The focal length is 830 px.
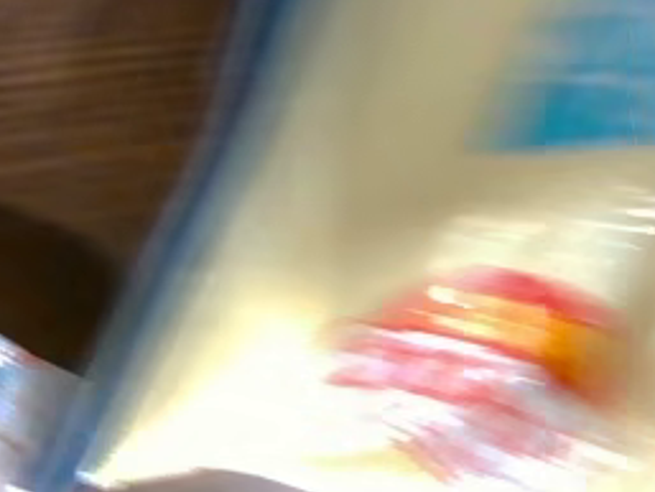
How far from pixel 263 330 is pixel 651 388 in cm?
6.4

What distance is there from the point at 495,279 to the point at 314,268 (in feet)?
0.090

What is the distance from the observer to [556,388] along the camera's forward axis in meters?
0.129

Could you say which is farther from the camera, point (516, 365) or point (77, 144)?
point (516, 365)

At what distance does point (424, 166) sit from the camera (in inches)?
4.66

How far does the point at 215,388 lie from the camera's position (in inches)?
4.72

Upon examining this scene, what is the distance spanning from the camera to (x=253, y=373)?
0.120 meters

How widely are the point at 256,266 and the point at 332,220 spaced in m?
0.013

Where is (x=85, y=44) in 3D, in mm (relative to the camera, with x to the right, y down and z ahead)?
(-29, -24, 99)

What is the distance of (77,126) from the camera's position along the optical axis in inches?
4.02

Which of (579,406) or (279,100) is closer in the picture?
(279,100)

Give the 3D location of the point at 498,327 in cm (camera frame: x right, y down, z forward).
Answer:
(2.6, 1.2, 12.6)

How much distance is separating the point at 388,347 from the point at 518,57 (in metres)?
0.045

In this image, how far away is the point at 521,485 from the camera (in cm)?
13.5

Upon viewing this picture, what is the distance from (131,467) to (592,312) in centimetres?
7.4

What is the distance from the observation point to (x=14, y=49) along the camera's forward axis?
0.096 m

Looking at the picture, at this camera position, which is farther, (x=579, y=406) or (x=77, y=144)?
(x=579, y=406)

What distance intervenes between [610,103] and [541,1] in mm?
19

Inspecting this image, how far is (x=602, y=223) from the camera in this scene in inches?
4.99

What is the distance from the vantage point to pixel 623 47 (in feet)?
0.394

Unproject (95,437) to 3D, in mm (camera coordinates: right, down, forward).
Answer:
(-34, 28, 118)
